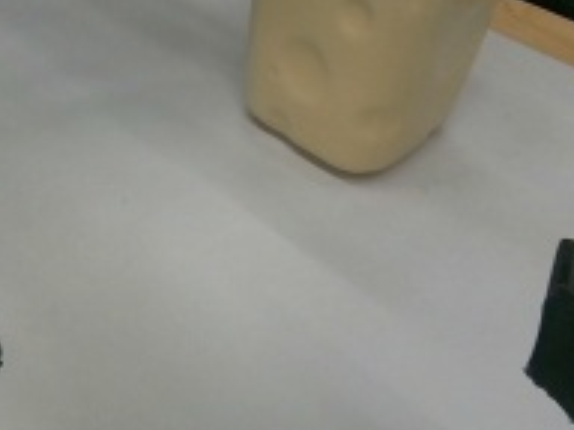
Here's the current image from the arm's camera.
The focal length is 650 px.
- Say how far pixel (x=115, y=234) is from pixel (x=237, y=46). Use inches.
- 6.2 inches
- is pixel (x=306, y=350) more distant from the lens than pixel (x=488, y=37)
Write 1 for yes and 0 for no.
- 0
- Pixel (x=115, y=234) — depth, in inches?
- 10.2 inches
- Guess how far pixel (x=396, y=326) is from the lens. Use inches.
- 9.8 inches
- Who's farther from the camera here, pixel (x=494, y=100) or pixel (x=384, y=213)?
- Pixel (x=494, y=100)
- What's the depth of pixel (x=237, y=46) in this frame, in inches?
- 14.5 inches
